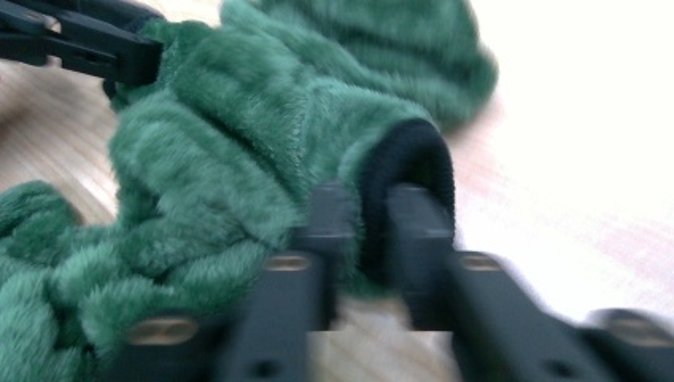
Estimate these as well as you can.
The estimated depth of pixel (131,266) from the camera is 10.5 centimeters.
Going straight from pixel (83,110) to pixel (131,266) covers 14.3 centimeters.
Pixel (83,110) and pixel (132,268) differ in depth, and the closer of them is pixel (132,268).
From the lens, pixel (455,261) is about 6.8 centimeters away.
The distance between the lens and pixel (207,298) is 9.6 centimeters.
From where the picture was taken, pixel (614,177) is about 11.8 centimeters away.
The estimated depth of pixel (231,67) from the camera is 13.6 centimeters.
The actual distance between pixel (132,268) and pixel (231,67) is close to 8.2 centimeters.
